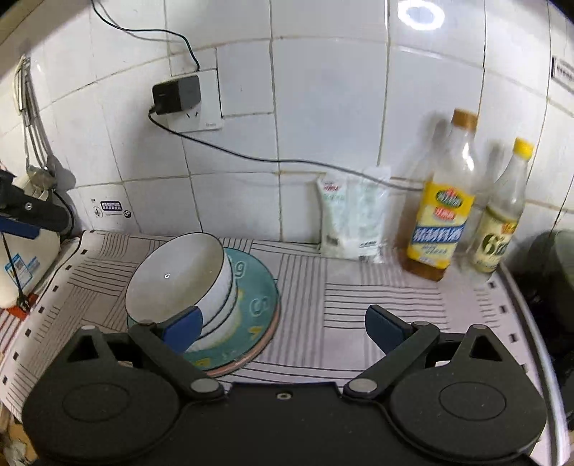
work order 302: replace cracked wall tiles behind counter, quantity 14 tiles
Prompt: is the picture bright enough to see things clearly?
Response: yes, it's well lit

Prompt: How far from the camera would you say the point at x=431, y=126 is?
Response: The depth at the point at x=431, y=126 is 30.9 cm.

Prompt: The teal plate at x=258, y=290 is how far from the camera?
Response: The distance between the lens and the teal plate at x=258, y=290 is 33.8 cm.

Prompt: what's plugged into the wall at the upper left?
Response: a black plug or adapter

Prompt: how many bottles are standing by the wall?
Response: two

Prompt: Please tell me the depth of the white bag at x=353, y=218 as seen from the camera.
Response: In camera coordinates, the white bag at x=353, y=218 has a depth of 36.4 cm.

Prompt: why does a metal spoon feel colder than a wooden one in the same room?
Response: metal conducts heat away from your hand faster than wood does.

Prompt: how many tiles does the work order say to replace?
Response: 14 tiles

